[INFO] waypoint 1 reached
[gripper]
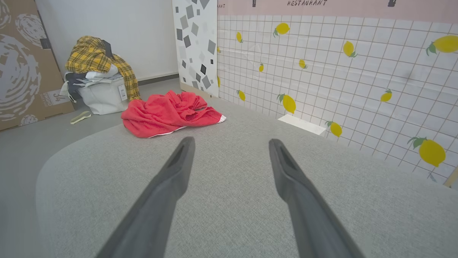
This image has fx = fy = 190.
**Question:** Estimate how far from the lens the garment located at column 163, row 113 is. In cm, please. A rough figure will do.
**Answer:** Roughly 45cm

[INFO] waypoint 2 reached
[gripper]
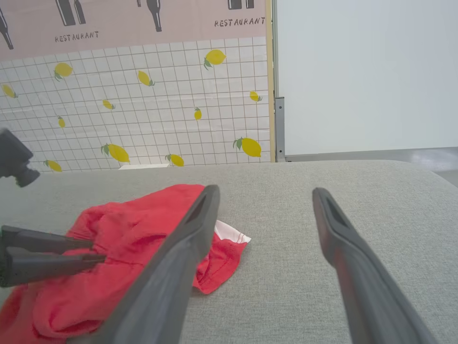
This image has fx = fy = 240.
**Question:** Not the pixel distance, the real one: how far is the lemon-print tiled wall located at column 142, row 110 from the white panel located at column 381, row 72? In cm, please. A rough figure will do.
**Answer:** Roughly 102cm

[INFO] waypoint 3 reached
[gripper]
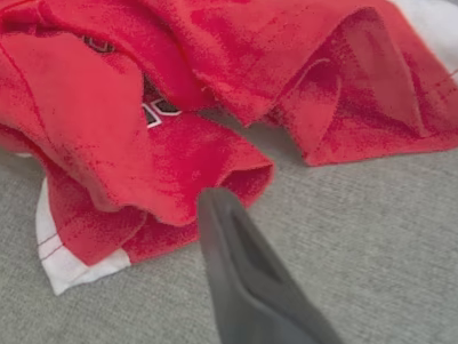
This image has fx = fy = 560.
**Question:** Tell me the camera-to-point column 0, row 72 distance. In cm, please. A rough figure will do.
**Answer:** Roughly 17cm

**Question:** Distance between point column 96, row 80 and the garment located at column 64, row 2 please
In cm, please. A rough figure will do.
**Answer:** Roughly 4cm

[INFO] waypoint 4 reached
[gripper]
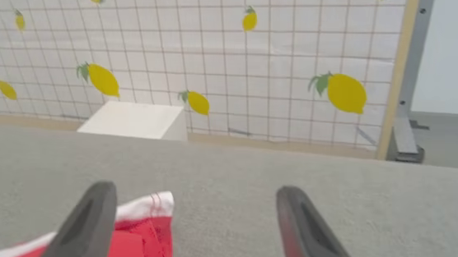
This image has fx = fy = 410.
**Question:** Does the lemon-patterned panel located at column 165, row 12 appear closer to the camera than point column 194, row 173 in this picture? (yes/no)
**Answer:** No

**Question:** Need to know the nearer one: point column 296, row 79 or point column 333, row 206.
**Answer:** Point column 333, row 206

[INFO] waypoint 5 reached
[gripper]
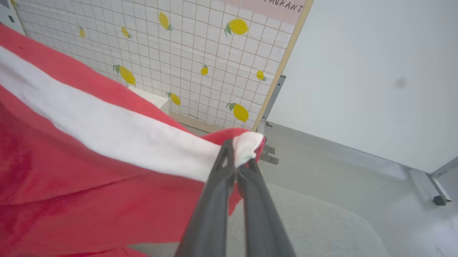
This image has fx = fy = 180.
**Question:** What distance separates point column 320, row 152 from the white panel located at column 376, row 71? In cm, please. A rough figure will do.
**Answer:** Roughly 51cm

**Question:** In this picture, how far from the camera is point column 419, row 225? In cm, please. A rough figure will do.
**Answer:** Roughly 82cm

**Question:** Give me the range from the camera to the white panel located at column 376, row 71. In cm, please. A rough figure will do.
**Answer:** Roughly 74cm

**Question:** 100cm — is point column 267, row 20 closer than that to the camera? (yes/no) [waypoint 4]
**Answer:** Yes

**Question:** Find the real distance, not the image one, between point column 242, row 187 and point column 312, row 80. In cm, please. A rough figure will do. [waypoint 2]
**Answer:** Roughly 80cm

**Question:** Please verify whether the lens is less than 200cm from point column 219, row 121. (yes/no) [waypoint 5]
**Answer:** Yes

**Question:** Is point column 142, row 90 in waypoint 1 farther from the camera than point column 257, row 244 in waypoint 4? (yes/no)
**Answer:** Yes

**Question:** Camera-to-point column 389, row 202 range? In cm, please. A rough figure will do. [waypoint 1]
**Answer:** Roughly 27cm

